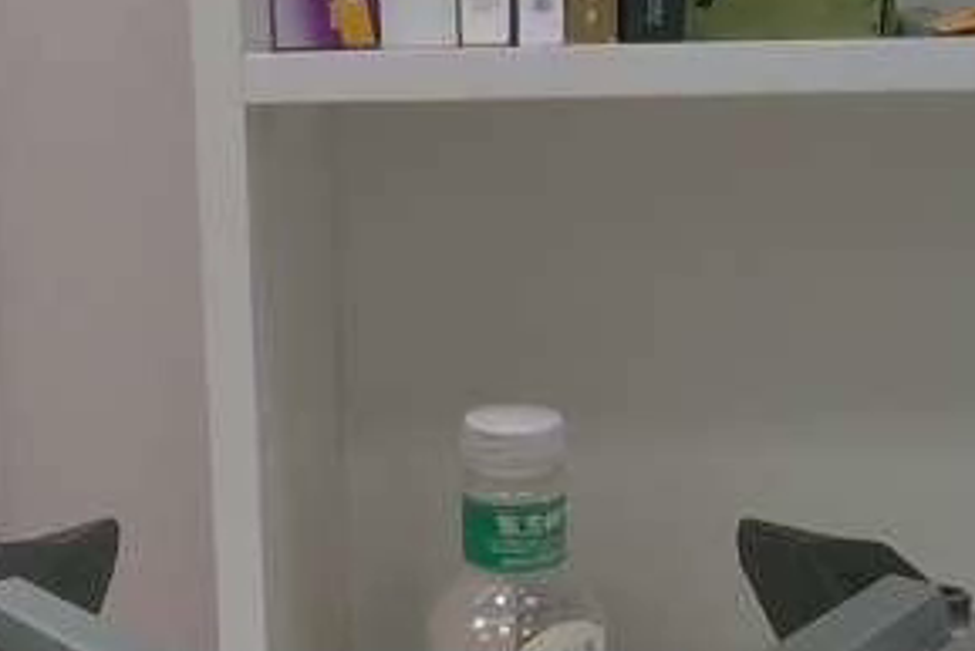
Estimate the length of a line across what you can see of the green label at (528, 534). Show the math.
Actual size ≈ 3.8 cm
Edge pixels: (463, 534), (565, 534)
Size in pixels = 565 - 463 = 102 px
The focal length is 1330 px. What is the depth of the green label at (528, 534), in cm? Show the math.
Distance = focal length * actual size / size in pixels = 1330 * 3.8 / 102 = 49.5 cm
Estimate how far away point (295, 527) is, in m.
0.57
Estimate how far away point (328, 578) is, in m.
0.66
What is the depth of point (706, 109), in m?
0.69
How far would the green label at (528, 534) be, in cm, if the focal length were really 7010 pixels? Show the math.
Distance = focal length * actual size / size in pixels = 7010 * 3.8 / 102 = 261.2 cm
